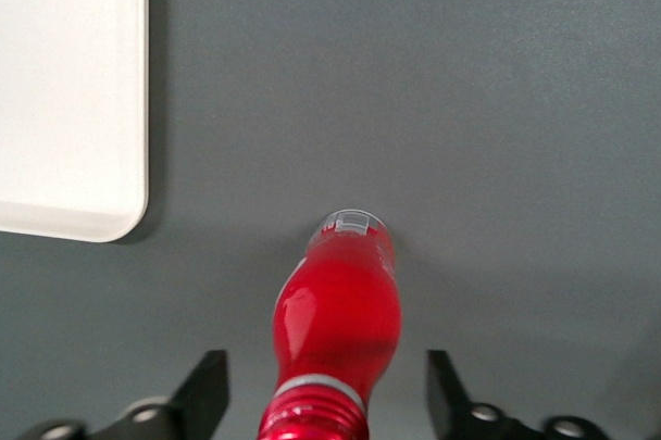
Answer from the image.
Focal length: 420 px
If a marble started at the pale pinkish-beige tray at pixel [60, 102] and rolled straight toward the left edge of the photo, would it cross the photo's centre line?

no

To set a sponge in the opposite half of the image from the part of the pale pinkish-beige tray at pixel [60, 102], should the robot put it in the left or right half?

right

